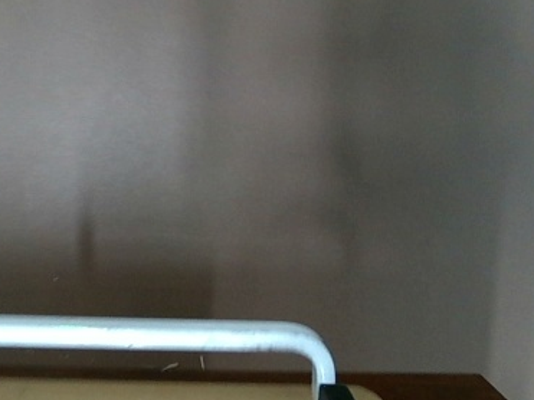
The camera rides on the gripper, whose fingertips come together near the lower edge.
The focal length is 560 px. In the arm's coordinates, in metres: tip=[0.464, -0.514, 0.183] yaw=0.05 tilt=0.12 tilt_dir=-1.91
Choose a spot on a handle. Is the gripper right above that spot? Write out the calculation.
Handle: pixel (120, 343)
Going straight down, the gripper lands at: (187, 222)
Offset right in the image ~ -0.021 m
Offset up in the image ~ -0.013 m
Image right, in the arm's axes = (cos(yaw), sin(yaw)) = (cos(0.05), sin(0.05)) = (0.999, 0.050)
Image up, in the arm's axes = (-sin(yaw), cos(yaw)) = (-0.050, 0.999)
Move = offset right * image right + offset up * image up = -0.021 * (0.999, 0.050) + (-0.013) * (-0.050, 0.999) = (-0.020, -0.014) m
Goal = tip + move = (0.464, -0.514) + (-0.020, -0.014) = (0.444, -0.528) m
Length of the move = sqrt((-0.020)**2 + (-0.014)**2) = 0.024 m
Lined up (within 0.02 m)? 0.024 >= 0.02, so no
